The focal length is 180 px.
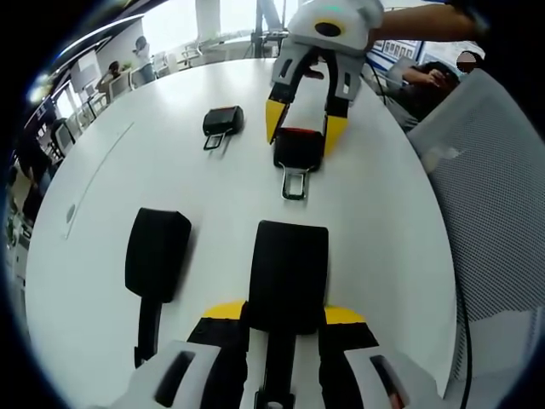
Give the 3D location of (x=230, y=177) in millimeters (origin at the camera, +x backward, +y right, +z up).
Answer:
(-176, -52, 40)

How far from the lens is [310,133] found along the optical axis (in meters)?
0.17

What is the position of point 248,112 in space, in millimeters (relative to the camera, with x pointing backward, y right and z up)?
(-239, -50, 161)

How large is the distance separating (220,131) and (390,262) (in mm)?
239

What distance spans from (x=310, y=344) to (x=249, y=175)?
163 mm

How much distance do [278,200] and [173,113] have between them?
27.8 cm

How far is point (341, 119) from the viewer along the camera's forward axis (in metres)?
0.16

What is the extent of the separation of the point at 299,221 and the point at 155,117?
0.35m

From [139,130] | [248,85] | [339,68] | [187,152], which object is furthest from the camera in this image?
[248,85]

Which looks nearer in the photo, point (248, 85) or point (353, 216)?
point (353, 216)

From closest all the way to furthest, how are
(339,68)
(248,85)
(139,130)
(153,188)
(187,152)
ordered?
1. (339,68)
2. (153,188)
3. (187,152)
4. (139,130)
5. (248,85)

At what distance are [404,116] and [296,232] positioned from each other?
2.942 feet

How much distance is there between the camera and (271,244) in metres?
0.12

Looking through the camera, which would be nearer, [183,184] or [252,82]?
[183,184]

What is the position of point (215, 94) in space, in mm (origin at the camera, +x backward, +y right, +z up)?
(-280, -131, 244)

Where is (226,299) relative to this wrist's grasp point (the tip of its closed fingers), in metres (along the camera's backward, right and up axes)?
(-0.007, -0.045, -0.004)

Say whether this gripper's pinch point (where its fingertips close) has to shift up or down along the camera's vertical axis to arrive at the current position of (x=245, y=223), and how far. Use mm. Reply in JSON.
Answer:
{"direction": "up", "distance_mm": 53}

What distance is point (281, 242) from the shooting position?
0.12 m

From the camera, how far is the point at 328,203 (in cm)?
16.6

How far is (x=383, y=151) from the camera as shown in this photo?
0.691 ft

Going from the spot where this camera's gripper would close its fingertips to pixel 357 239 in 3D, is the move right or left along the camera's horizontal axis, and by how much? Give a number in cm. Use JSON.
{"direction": "right", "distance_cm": 6.4}

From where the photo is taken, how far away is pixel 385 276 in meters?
0.13

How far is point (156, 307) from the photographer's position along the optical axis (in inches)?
4.37

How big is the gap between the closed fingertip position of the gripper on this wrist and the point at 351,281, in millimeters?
57

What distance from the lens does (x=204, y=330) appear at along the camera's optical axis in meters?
0.07

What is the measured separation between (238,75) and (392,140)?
37.9cm

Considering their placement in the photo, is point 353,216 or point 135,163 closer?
point 353,216
